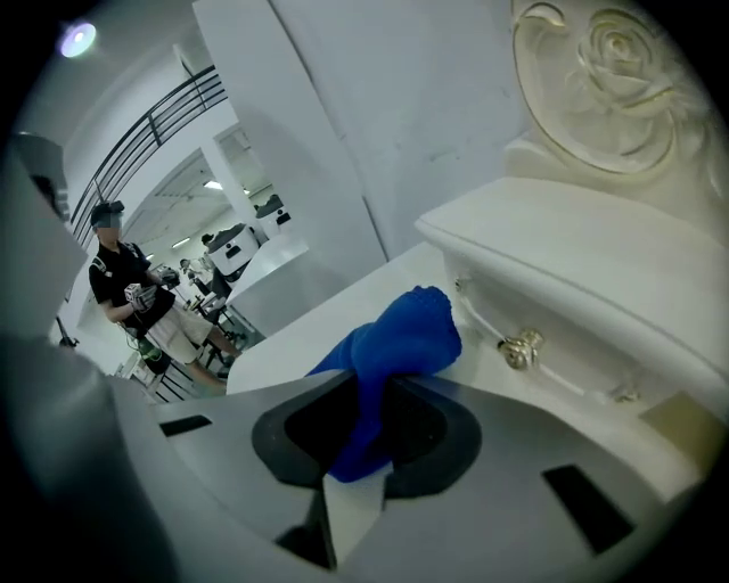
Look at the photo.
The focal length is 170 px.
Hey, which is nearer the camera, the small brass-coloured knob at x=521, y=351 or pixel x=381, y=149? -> the small brass-coloured knob at x=521, y=351
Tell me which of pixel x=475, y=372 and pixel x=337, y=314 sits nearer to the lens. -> pixel x=475, y=372
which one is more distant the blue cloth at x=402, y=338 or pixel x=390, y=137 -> pixel x=390, y=137
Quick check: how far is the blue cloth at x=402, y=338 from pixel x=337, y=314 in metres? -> 0.142 meters
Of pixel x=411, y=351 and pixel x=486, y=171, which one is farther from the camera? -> pixel x=486, y=171
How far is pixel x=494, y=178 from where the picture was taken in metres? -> 0.162 meters
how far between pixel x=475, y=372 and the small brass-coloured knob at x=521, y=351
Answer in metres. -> 0.047 meters
